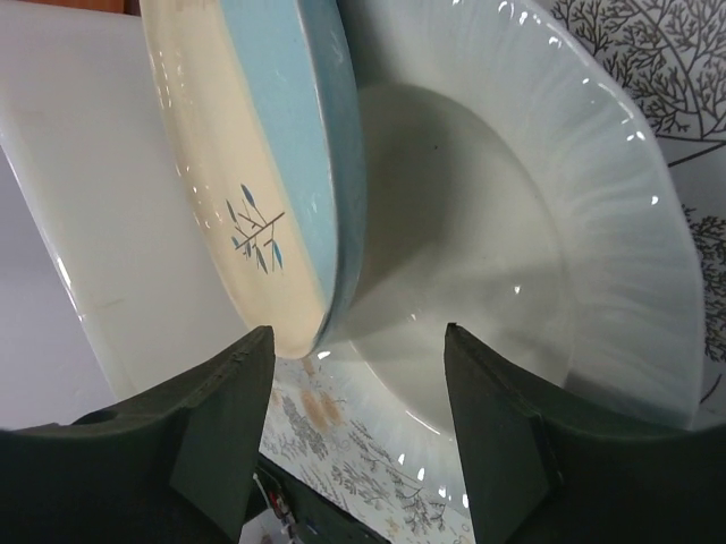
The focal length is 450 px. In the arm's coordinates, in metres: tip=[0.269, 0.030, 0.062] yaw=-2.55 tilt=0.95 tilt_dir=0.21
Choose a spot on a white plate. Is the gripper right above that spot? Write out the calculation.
White plate: at (528, 226)
Where the gripper would land: (451, 289)
Gap right in the image ~ 0.026 m
Gap up in the image ~ 0.038 m
Image right, in the arm's axes = (cos(yaw), sin(yaw)) = (cos(-2.55), sin(-2.55)) = (-0.830, -0.558)
Image up, in the arm's axes = (-sin(yaw), cos(yaw)) = (0.558, -0.830)
Move = gap right * image right + gap up * image up = 0.026 * (-0.830, -0.558) + 0.038 * (0.558, -0.830) = (0.000, -0.046) m
Goal = tip + move = (0.269, 0.030) + (0.000, -0.046) = (0.269, -0.016) m
Length of the move = sqrt(0.000**2 + (-0.046)**2) = 0.046 m
Lined up (within 0.02 m)? 0.046 >= 0.02, so no
